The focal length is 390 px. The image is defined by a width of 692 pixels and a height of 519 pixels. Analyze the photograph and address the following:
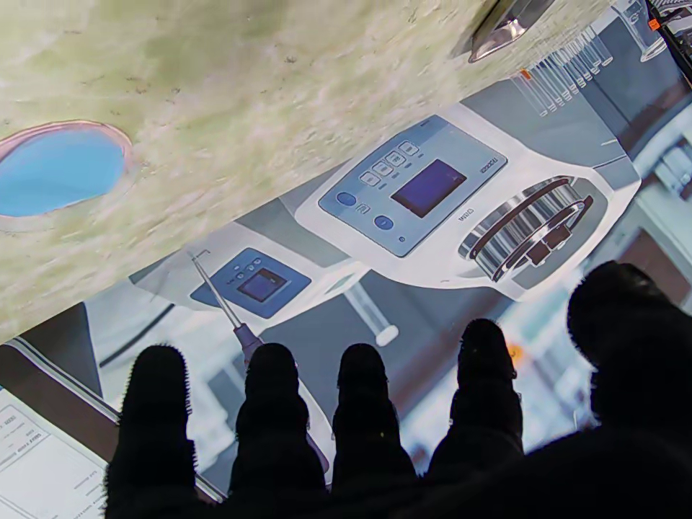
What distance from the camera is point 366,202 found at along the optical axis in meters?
0.64

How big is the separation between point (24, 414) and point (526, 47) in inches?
35.59

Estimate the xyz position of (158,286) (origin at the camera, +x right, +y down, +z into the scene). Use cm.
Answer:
(-24.7, 3.6, 53.0)

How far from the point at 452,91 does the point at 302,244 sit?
1.158 feet

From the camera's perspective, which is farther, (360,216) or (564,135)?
(564,135)

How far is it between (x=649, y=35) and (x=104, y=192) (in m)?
1.28

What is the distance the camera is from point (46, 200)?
255mm

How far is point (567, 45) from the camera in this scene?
3.077 feet

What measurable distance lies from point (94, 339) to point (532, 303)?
25.99 inches

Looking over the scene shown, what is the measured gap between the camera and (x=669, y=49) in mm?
975

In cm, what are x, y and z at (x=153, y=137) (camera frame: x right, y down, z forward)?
(-12.7, -8.1, 26.7)

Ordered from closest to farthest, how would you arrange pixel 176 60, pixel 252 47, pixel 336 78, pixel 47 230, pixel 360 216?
pixel 176 60 → pixel 252 47 → pixel 47 230 → pixel 336 78 → pixel 360 216

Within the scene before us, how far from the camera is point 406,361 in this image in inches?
22.69

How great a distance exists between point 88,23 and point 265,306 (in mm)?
416

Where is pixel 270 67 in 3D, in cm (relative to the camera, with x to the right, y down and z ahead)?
(-5.2, -13.4, 27.7)

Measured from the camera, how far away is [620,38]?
96.8 centimetres

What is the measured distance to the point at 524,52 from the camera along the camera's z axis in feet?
2.31

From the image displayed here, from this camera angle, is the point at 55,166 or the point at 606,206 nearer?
the point at 55,166

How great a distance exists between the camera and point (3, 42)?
15.6 centimetres

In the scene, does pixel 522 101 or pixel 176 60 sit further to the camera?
pixel 522 101

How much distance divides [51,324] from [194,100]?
0.39 m

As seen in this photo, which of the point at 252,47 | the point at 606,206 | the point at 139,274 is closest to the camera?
the point at 252,47

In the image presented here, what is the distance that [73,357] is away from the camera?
48.8cm
